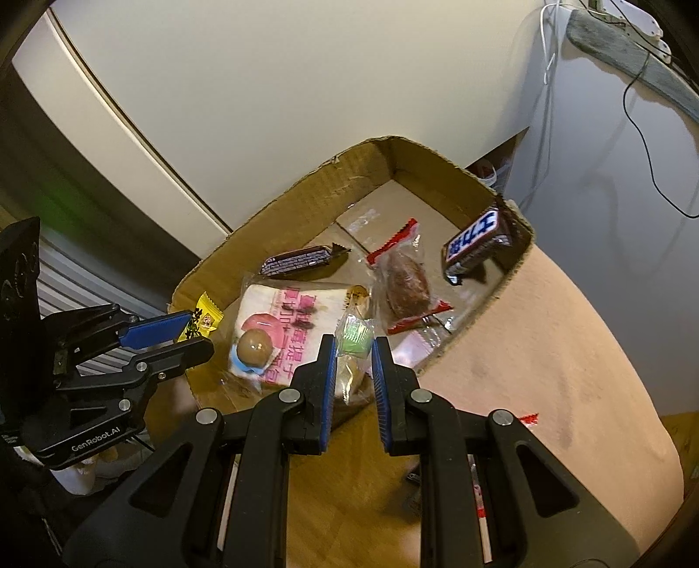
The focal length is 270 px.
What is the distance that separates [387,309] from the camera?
7.49 inches

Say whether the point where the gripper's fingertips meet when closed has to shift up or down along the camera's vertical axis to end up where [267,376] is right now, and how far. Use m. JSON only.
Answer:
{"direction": "down", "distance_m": 0.032}

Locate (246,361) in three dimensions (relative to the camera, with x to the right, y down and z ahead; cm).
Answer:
(-7.2, 5.8, 16.9)

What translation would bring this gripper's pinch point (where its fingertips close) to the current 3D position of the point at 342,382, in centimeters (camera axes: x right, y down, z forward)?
(-0.6, 2.8, 2.9)

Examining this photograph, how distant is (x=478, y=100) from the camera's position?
30.0 centimetres

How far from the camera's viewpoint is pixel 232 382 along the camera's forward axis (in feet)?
0.605

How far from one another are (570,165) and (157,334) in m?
0.707

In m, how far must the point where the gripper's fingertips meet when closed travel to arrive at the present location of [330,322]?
0.055

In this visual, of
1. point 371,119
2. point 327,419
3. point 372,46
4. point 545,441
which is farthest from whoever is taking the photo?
point 371,119

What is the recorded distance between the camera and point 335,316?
18.3 centimetres

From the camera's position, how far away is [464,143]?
1.192 ft

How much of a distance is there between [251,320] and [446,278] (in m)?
0.153

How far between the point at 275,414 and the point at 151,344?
0.135 metres

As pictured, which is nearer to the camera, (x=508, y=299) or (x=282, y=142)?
(x=508, y=299)

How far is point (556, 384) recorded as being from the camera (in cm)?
15.3

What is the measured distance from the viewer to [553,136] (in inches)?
15.33

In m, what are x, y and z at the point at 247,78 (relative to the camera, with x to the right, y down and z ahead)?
(-0.078, -0.149, 0.150)

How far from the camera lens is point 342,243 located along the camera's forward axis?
24.6 cm

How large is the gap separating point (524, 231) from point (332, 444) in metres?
0.207

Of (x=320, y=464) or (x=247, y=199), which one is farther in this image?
(x=247, y=199)

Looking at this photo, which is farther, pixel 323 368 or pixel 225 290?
pixel 225 290

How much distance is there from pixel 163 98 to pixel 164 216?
0.100 metres

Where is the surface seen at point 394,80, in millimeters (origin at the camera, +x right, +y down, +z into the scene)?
(44, -201, 218)

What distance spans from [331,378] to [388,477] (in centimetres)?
13.8

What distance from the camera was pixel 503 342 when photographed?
181 mm

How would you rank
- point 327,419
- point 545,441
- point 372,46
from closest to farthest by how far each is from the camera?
point 327,419, point 545,441, point 372,46

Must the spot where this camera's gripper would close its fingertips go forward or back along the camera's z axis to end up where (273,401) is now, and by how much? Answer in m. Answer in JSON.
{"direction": "back", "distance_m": 0.057}
